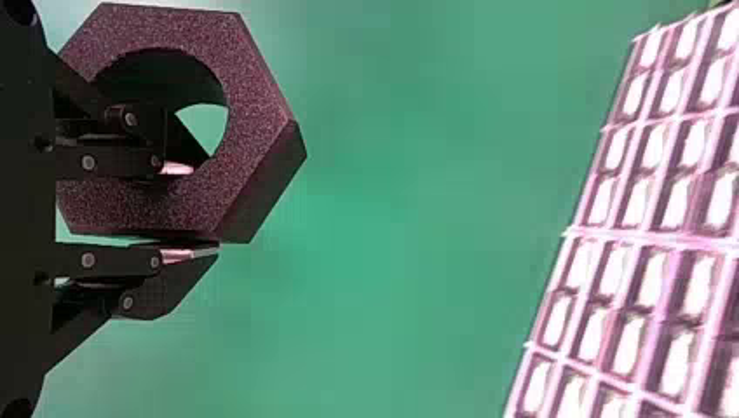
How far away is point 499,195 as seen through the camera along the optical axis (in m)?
0.468

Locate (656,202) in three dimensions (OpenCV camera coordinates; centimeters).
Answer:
(34.0, -1.1, 44.4)

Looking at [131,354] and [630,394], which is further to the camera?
[630,394]

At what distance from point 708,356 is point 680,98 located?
318 mm

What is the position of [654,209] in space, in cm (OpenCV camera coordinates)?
(33.7, -0.3, 44.3)

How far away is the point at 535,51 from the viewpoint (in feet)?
1.581

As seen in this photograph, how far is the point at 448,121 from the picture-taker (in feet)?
1.401

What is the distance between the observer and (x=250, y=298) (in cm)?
34.6

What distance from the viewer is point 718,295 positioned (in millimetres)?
358

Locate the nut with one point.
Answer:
(262, 105)

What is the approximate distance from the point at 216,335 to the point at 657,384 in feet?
1.398

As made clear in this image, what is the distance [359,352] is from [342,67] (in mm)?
294

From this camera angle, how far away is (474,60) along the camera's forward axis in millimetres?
439

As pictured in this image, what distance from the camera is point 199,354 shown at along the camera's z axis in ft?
1.085

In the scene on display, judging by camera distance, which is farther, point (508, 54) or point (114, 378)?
point (508, 54)

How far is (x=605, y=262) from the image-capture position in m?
0.460

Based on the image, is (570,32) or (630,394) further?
(570,32)

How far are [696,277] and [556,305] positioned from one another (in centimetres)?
15.0
